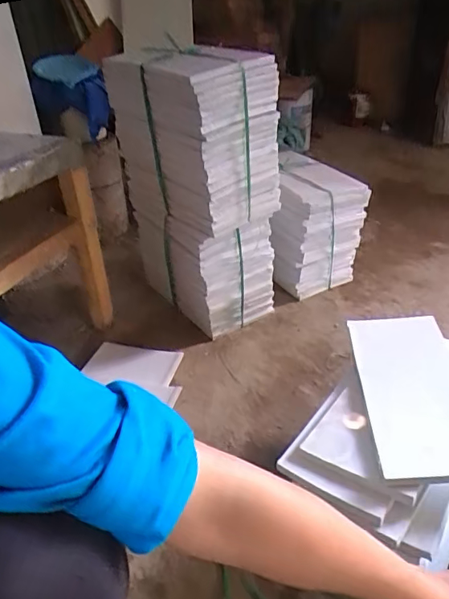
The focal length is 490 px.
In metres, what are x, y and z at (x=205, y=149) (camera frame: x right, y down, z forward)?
(-0.030, -0.230, 0.753)

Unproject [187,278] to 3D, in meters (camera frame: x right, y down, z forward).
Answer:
(-0.071, -0.040, 0.941)

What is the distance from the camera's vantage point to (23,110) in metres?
1.080

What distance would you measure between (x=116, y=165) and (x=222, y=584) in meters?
1.108

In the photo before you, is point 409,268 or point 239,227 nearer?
point 239,227

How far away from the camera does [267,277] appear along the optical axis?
0.965m

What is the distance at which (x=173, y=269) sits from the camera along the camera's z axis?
0.989 meters

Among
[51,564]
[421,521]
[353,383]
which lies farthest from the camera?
[353,383]

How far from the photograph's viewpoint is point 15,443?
0.209 metres

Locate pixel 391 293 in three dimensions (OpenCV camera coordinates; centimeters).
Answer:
(36.4, -1.2, 106.2)

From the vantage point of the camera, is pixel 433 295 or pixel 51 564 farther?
pixel 433 295

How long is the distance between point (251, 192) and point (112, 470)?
67.5 cm

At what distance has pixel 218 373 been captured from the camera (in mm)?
889

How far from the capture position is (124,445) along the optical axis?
23.5 cm

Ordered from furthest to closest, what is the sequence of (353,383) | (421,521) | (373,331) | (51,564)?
(373,331) → (353,383) → (421,521) → (51,564)

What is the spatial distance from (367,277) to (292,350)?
335 millimetres

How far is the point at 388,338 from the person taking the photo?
0.707 meters

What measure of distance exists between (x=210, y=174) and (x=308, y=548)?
594 mm

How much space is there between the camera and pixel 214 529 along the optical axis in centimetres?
27.6

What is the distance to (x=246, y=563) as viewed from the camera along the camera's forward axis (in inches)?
11.62

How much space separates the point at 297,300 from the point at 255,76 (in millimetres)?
472

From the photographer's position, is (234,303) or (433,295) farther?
(433,295)

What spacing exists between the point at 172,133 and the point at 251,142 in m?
0.131
